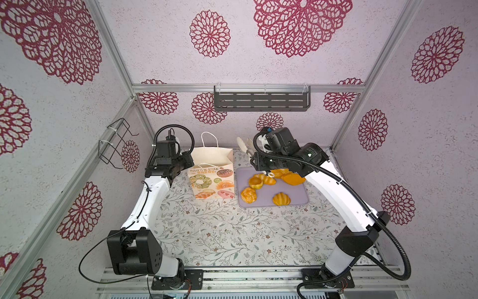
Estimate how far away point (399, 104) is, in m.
0.78
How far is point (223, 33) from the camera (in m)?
0.78
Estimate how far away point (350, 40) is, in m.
0.81
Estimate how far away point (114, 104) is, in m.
0.84
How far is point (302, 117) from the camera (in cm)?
111.6
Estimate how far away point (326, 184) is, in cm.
45.4
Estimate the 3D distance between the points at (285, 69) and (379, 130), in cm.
54.2
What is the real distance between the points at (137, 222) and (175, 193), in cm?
58.7
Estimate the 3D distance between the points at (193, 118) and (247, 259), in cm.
81.5
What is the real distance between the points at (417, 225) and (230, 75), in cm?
100.6
